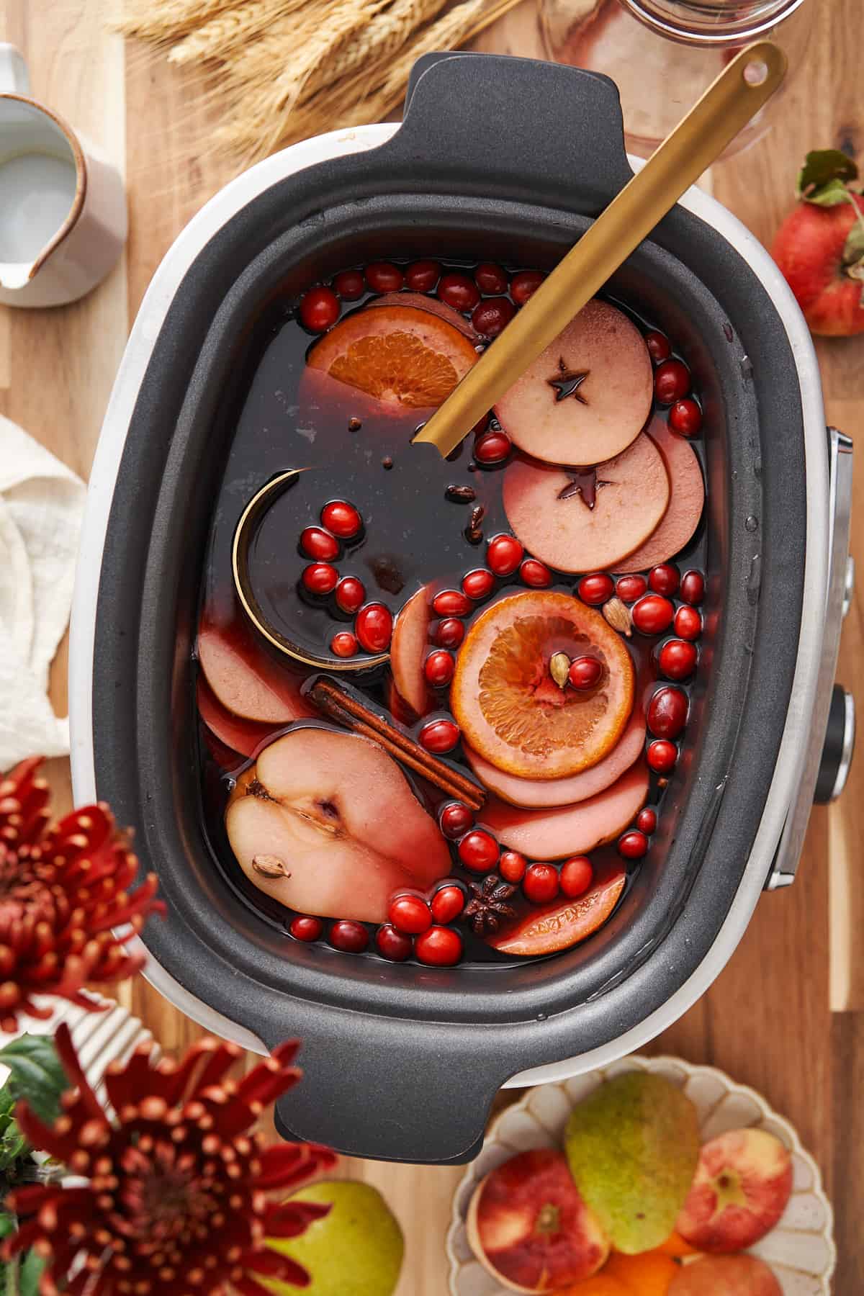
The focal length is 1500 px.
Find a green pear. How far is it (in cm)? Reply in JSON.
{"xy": [633, 1156], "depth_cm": 63.9}
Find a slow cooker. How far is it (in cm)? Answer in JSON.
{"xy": [762, 607], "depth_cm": 55.7}
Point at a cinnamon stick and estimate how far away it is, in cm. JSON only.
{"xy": [394, 741], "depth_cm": 61.4}
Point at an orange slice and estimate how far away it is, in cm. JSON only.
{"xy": [395, 356], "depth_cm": 61.4}
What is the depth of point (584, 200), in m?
0.56
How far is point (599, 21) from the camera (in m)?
0.62
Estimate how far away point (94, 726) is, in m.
0.55
